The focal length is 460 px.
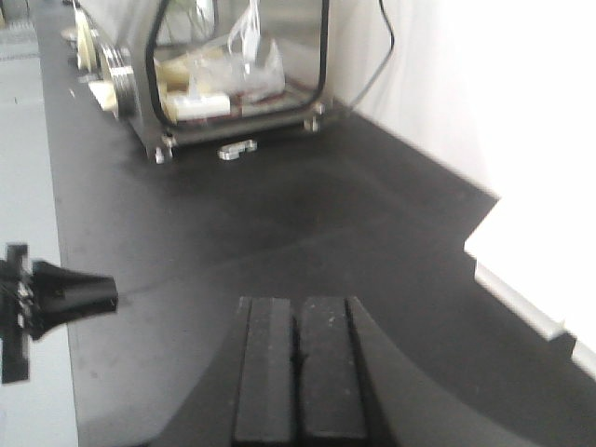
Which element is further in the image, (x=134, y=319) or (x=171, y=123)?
(x=171, y=123)

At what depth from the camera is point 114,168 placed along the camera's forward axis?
3.113 ft

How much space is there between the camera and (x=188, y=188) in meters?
0.892

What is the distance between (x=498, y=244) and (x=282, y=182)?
424mm

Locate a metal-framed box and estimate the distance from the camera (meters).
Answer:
(233, 75), 0.990 meters

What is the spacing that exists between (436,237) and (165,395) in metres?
0.498

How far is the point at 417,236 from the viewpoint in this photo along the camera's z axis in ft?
2.583

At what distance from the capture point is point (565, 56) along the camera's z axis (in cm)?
70.6

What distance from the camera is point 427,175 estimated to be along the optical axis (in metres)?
0.973

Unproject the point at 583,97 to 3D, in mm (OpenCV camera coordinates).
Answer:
(434, -168, 695)

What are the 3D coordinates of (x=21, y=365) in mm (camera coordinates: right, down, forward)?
(-207, 119, 350)

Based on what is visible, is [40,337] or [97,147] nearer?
[40,337]

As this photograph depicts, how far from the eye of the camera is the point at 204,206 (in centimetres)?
84.0

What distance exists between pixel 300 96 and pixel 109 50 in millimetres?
414

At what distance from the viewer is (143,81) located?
2.882 feet

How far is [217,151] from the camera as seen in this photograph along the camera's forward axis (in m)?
1.028

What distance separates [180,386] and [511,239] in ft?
1.606

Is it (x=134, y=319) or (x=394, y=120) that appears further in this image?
(x=394, y=120)
